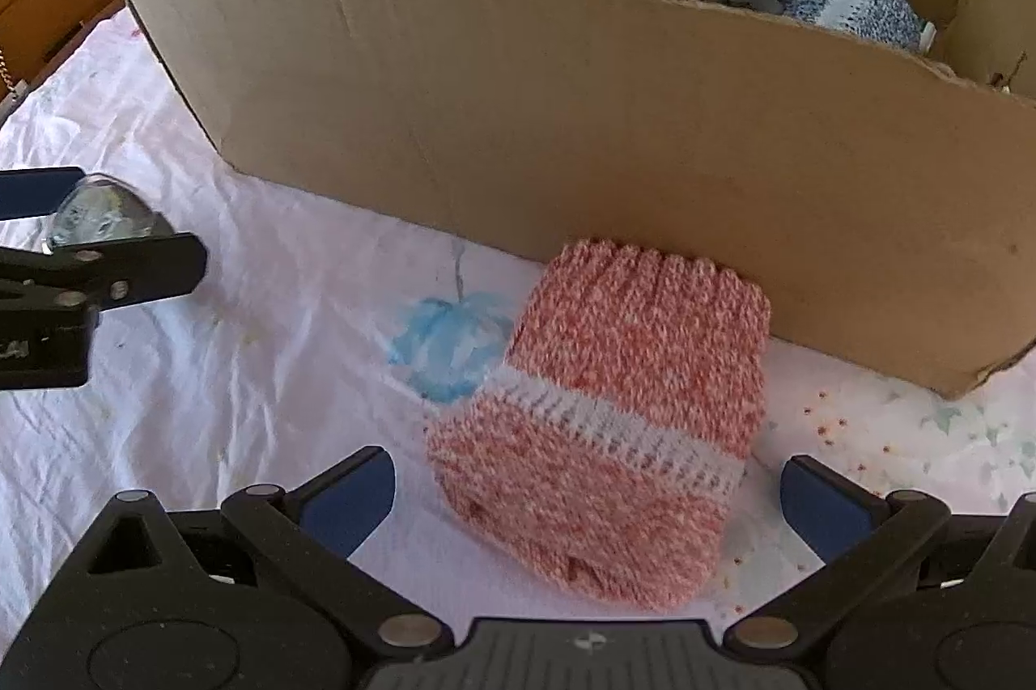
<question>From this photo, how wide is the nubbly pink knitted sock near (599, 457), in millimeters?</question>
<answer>approx. 61mm</answer>
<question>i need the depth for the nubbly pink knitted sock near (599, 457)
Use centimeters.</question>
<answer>approx. 12.1cm</answer>
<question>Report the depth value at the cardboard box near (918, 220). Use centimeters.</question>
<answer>approx. 10.4cm</answer>
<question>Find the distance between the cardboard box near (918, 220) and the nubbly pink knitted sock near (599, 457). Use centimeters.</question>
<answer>approx. 8.0cm</answer>
